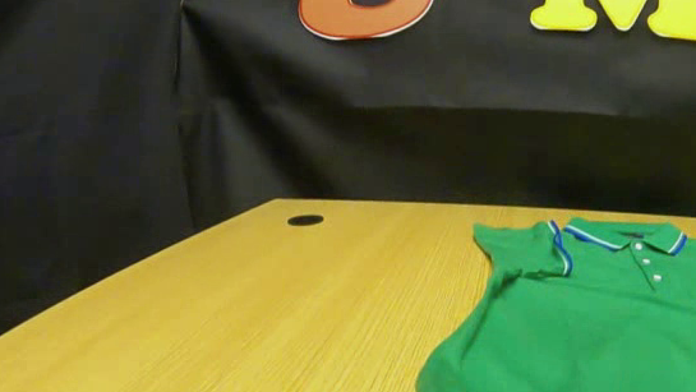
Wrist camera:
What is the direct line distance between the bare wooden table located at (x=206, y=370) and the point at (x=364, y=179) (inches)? They're about 21 inches apart.
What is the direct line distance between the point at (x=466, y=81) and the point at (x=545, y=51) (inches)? They're about 6 inches apart.
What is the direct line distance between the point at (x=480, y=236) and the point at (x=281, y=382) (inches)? They're about 13 inches apart.
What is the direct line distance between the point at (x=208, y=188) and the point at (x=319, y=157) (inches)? They're about 11 inches apart.
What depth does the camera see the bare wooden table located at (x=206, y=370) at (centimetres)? Close to 27 centimetres.
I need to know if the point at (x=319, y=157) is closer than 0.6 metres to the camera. no
